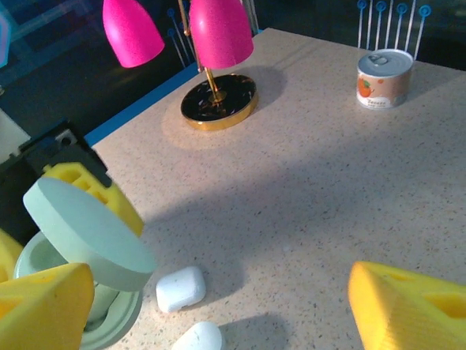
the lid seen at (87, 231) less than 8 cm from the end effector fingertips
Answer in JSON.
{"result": true}
